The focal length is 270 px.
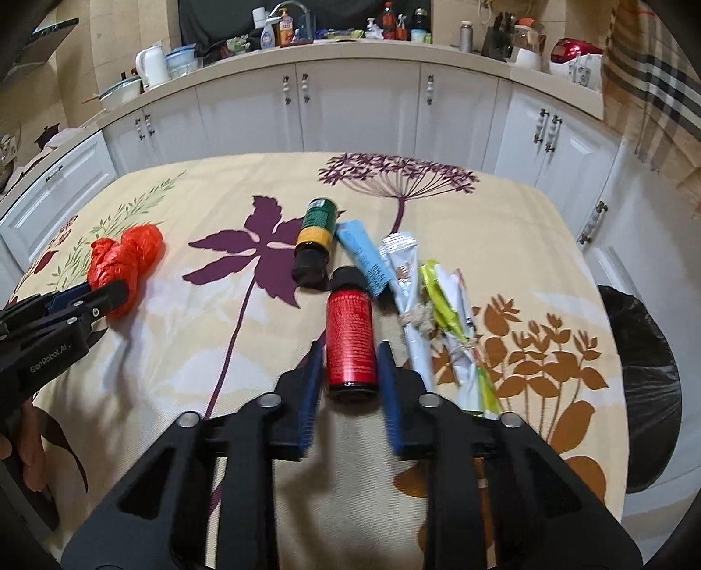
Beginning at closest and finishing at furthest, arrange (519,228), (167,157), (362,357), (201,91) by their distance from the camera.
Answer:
(362,357) → (519,228) → (201,91) → (167,157)

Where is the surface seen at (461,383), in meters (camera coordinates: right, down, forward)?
(0.048, 0.045, 0.107)

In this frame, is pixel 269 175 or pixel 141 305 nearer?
pixel 141 305

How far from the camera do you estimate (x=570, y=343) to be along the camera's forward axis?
0.126m

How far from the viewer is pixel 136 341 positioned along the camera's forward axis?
13.8 cm

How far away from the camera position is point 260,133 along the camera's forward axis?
3.039ft

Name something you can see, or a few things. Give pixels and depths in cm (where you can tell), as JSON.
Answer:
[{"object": "red bottle", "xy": [350, 337], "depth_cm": 11.8}, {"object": "light blue tube", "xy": [363, 254], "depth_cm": 16.4}, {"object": "plaid cloth", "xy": [648, 65]}, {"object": "black liner", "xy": [644, 386]}]

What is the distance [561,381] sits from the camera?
11.2cm

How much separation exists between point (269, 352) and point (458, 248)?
0.476ft

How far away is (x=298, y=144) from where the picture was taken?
0.963m

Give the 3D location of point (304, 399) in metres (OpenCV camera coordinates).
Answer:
(-0.016, 0.038, 0.082)

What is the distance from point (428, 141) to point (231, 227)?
94.7 cm

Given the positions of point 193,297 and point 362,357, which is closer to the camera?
point 362,357

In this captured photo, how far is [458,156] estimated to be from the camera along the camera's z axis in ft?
3.088

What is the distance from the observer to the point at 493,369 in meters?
0.124

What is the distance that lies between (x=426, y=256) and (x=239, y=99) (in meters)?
1.054

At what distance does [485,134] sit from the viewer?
2.768 ft

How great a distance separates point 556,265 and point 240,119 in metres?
1.129
